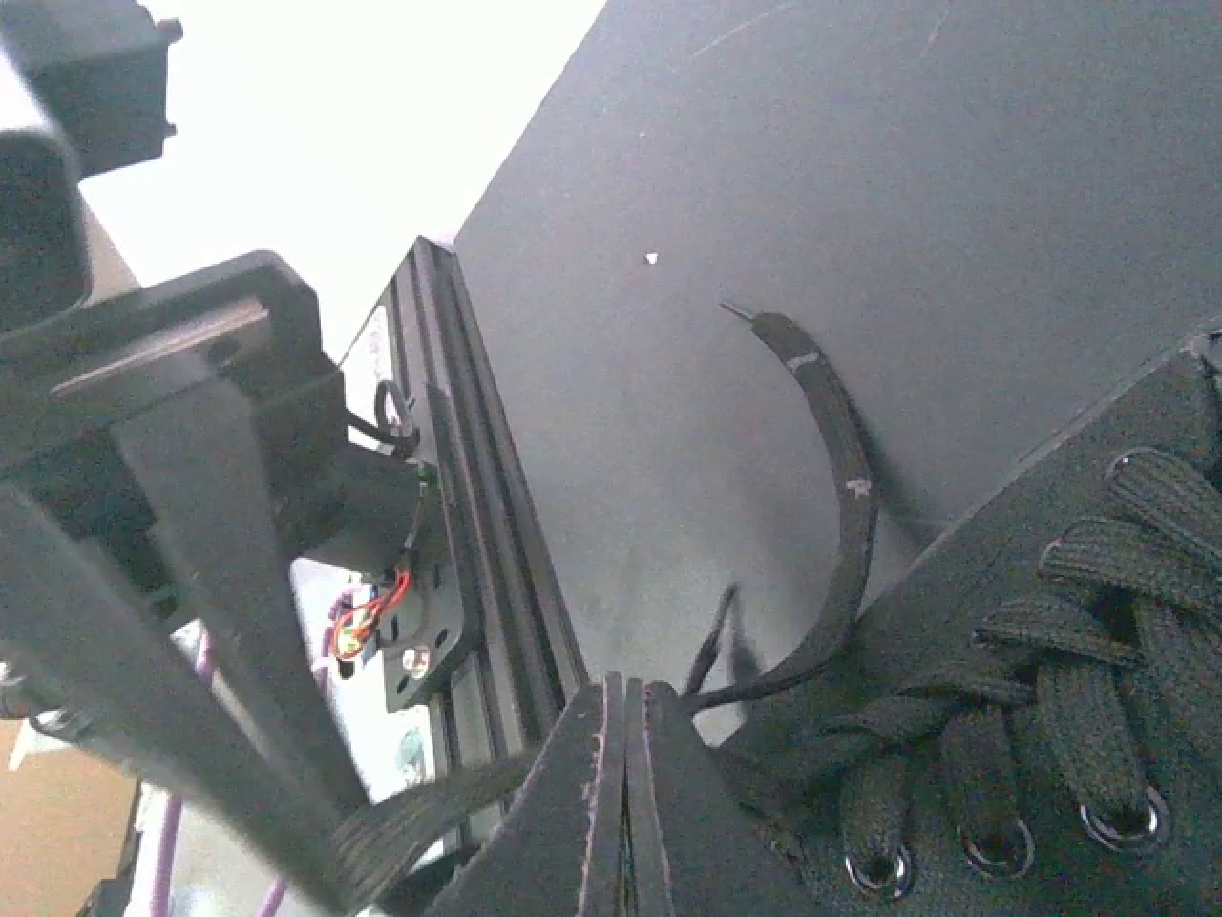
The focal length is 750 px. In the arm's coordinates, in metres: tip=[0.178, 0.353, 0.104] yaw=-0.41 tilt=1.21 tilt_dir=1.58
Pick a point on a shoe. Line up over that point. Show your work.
Shoe: at (1003, 749)
Going straight down, the gripper lands at: (788, 758)
Offset right in the picture ≈ 0.029 m
Offset up in the picture ≈ -0.002 m
Picture right, in the arm's axes = (cos(yaw), sin(yaw)) = (cos(-0.41), sin(-0.41)) = (0.917, -0.399)
Picture up, in the arm's axes = (-sin(yaw), cos(yaw)) = (0.399, 0.917)
Move = offset right × picture right + offset up × picture up = 0.029 × (0.917, -0.399) + (-0.002) × (0.399, 0.917) = (0.026, -0.013) m
Target = tip + move = (0.178, 0.353) + (0.026, -0.013) = (0.204, 0.340) m
Length of the move = √(0.026² + (-0.013)²) = 0.029 m
Lined up before the move (within 0.02 m)? 0.029 ≥ 0.02, so no
